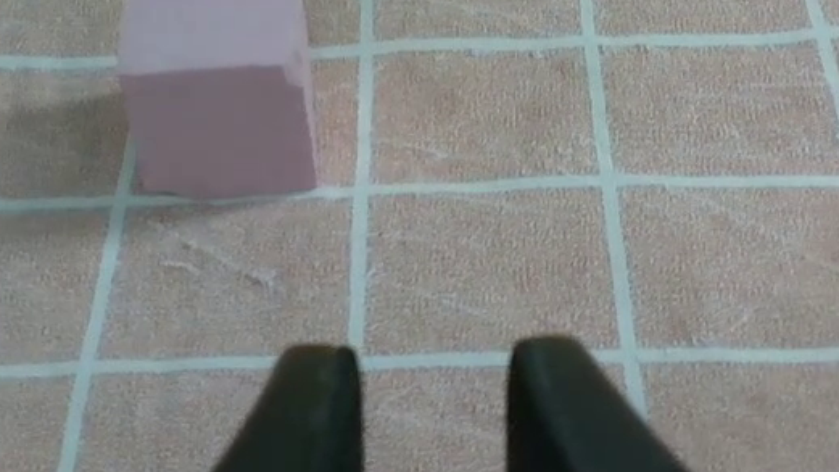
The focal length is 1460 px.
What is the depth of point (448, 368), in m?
0.258
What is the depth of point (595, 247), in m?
0.275
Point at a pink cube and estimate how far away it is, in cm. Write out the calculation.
Pixel: (218, 92)
Endpoints: (121, 84), (308, 68)
Size in pixels = sqrt((308 - 121)^2 + (84 - 68)^2) = 188 px
True size: about 3.5 cm
Distance from the camera = focal length * true size / size in pixels = 1460 * 3.5 / 188 = 27.2 cm
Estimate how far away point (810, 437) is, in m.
0.244
